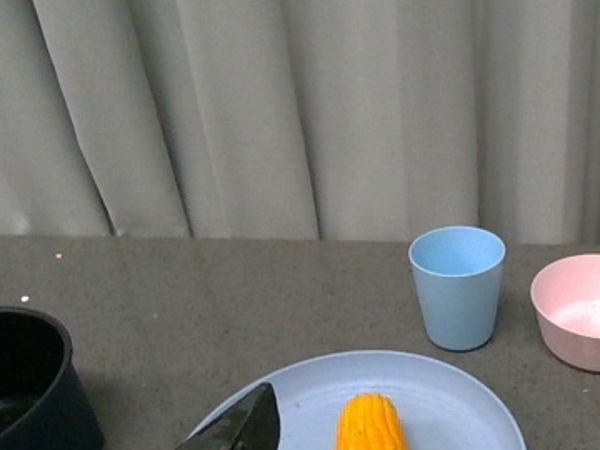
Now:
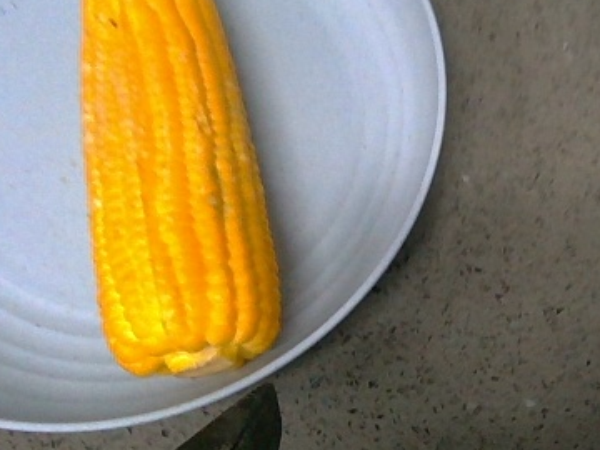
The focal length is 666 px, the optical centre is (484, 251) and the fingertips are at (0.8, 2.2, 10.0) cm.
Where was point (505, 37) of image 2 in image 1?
out of view
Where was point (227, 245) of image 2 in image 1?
out of view
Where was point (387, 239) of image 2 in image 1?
out of view
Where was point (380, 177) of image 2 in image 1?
out of view
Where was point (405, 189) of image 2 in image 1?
out of view
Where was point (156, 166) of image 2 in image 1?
out of view
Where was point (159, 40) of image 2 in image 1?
[380, 441]
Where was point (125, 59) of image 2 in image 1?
[364, 448]
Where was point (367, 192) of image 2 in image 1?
out of view
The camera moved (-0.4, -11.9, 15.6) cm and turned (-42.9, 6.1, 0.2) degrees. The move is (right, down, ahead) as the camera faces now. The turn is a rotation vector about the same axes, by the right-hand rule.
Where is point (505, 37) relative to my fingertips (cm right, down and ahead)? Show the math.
Same point in image 1: out of view, so can't triangulate
Depth by eye ≈ 27.2 cm
Right of the camera = (x − centre x) × depth ÷ focal length = (505 − 484) × 27.2 ÷ 666 = 0.9 cm
Down from the camera = (y − centre y) × depth ÷ focal length = (37 − 251) × 27.2 ÷ 666 = -8.7 cm
Offset = (right, down, depth) − fingertips = (0.9, -8.7, 27.2) − (0.8, 2.2, 10.0) = (0.1, -10.9, 17.2) cm
Would the fingertips close on that exact spot? no
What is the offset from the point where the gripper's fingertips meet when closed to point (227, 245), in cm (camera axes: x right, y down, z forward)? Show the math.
Same point in image 1: out of view, so can't triangulate
Depth by eye ≈ 19.4 cm
Right of the camera = (x − centre x) × depth ÷ focal length = (227 − 484) × 19.4 ÷ 666 = -7.5 cm
Down from the camera = (y − centre y) × depth ÷ focal length = (245 − 251) × 19.4 ÷ 666 = -0.2 cm
Offset = (right, down, depth) − fingertips = (-7.5, -0.2, 19.4) − (0.8, 2.2, 10.0) = (-8.3, -2.4, 9.4) cm
Would the fingertips close on that exact spot? no
